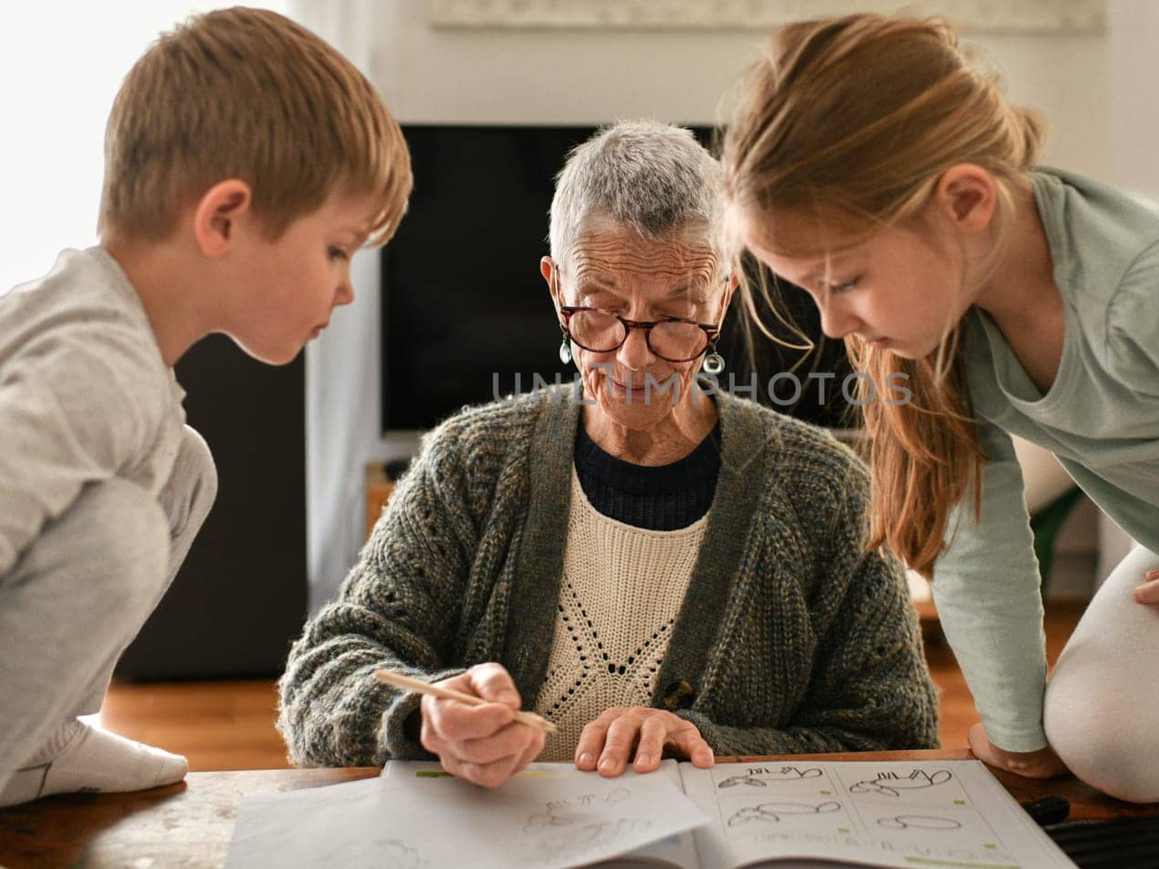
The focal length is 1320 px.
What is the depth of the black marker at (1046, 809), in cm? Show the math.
Edges: (1025, 810), (1070, 803)
Real span across the view ≈ 3.4 cm
Span in pixels = √((1070 - 1025)² + (810 - 803)²) = 46 px
Distance from the camera = focal length · real span / span in pixels = 1320 · 3.4 / 46 = 97.6 cm
